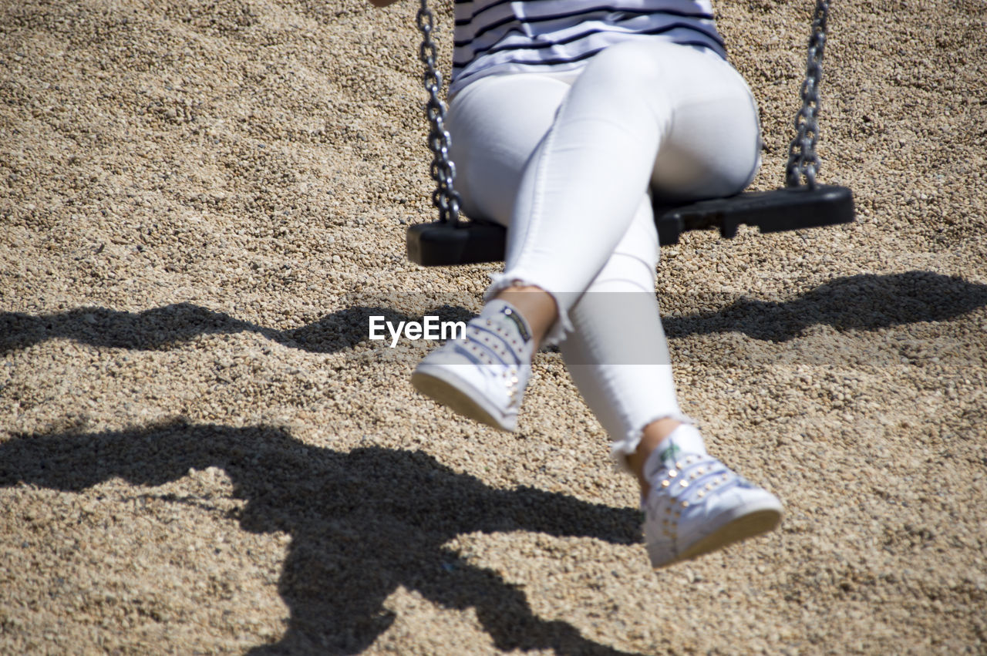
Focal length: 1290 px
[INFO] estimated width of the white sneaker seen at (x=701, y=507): 91 millimetres
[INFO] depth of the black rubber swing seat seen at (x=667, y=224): 1332 millimetres
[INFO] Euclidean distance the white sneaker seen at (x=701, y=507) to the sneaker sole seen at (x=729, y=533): 37 millimetres
